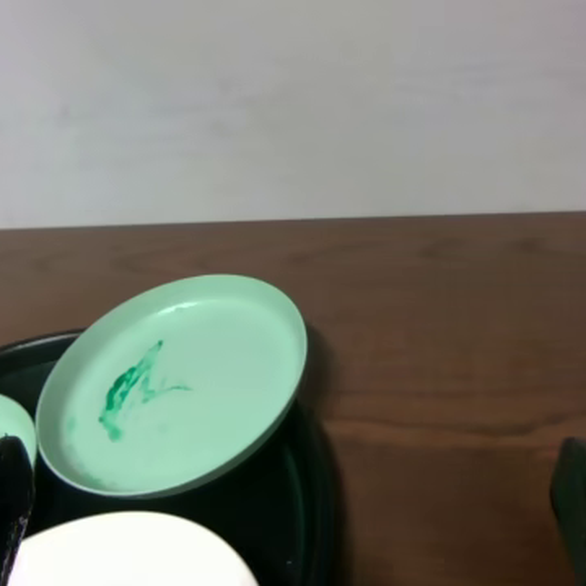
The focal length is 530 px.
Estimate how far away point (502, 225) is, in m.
0.547
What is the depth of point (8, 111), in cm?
63.6
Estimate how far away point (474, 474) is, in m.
0.289
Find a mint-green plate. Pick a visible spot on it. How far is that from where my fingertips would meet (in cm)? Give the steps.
Where the fingertips would meet: at (282, 484), depth ≈ 9.5 cm
Mint-green plate: at (166, 397), depth ≈ 35.2 cm
Ahead = object depth − fingertip depth = 35.2 − 9.5 = 25.7 cm
Right of the fingertips ≈ -7.7 cm
Down from the fingertips ≈ 3.7 cm
Total distance = √(ahead² + right² + down²) = √(25.7² + (-7.7)² + 3.7²) = 27.1 cm
